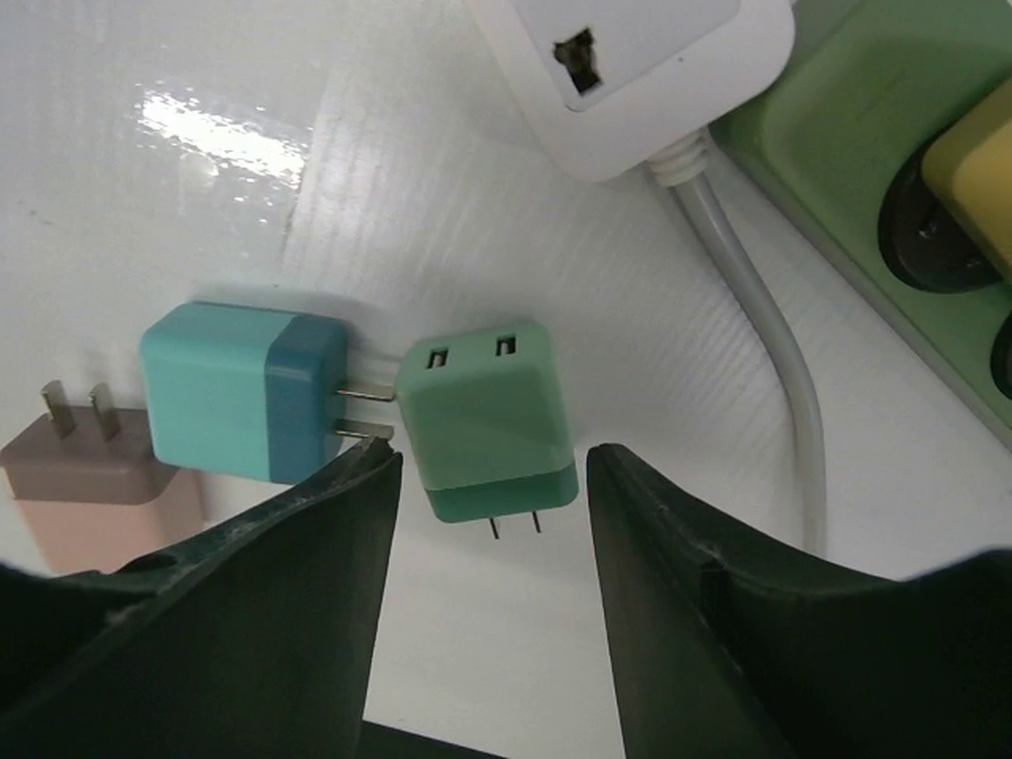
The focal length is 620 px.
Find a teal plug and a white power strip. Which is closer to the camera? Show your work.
Teal plug: at (479, 394), depth ≈ 14.9 cm
White power strip: at (612, 78), depth ≈ 11.0 cm
Compare the depths: 11.0 < 14.9
Closer to the camera: white power strip
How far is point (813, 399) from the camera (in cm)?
17.2
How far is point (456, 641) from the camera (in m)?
0.231
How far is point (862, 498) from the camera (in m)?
0.195
